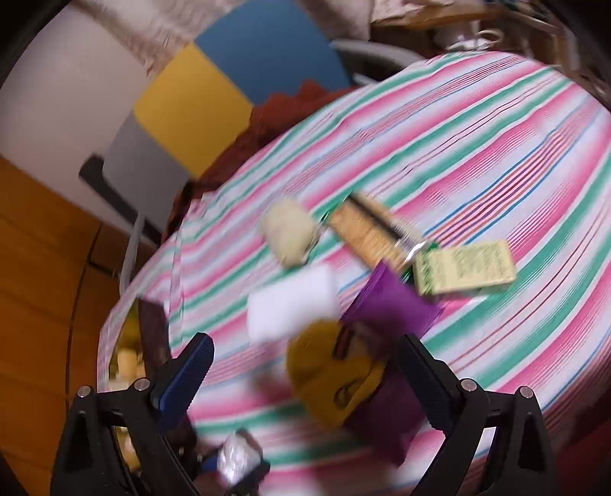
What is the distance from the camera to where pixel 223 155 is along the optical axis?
2.516ft

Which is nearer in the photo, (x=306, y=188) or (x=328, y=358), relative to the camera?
(x=328, y=358)

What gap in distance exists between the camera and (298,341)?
0.476 ft

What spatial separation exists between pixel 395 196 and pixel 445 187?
0.051 m

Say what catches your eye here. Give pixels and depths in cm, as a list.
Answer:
- purple fabric bags (389, 305): 13.6 cm
- yellow fabric pouch (336, 376): 12.5 cm

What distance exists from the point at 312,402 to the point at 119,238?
1.695 metres

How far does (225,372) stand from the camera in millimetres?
229

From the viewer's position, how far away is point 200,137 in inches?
28.87

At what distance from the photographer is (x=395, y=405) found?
0.117m

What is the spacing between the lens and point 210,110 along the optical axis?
66.1 centimetres

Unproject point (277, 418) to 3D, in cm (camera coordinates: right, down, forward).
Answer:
(-2.4, 13.4, 17.6)

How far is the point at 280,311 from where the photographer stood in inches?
7.90

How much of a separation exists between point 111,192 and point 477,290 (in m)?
1.407

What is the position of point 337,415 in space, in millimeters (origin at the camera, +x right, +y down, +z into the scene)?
(18, 83, 112)

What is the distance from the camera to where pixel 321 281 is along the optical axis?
0.192 metres

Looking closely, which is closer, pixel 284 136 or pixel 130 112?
pixel 284 136

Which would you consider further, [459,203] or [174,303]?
[174,303]

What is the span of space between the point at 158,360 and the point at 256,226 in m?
0.240
